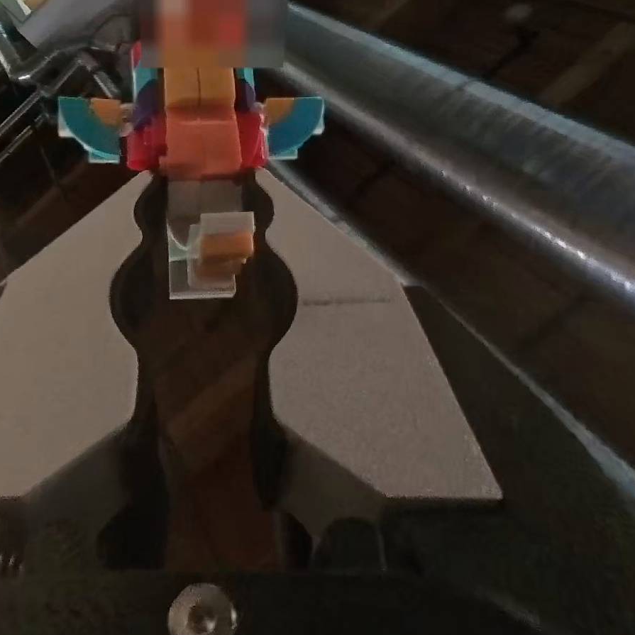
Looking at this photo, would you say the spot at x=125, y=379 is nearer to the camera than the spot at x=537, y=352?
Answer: yes
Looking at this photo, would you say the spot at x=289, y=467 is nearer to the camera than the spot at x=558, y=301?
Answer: yes
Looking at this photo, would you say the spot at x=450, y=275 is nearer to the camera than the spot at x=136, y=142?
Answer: no
